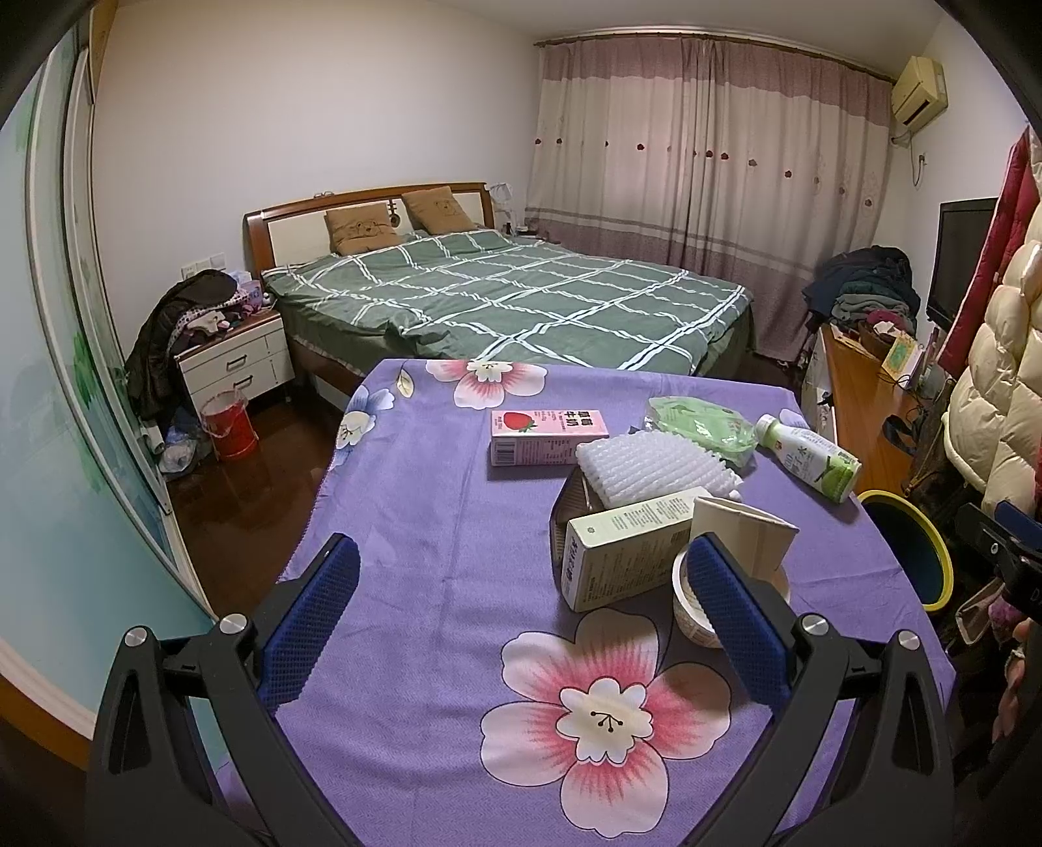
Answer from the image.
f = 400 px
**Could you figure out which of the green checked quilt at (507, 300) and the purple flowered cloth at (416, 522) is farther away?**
The green checked quilt.

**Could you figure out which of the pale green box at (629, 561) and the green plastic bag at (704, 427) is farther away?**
The green plastic bag.

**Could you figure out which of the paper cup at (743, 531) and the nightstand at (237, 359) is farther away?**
The nightstand.

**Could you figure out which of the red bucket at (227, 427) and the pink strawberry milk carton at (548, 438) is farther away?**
The red bucket.

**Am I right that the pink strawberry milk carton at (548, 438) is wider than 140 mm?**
No.

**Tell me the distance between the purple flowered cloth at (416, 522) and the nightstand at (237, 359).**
Roughly 176.6 cm.

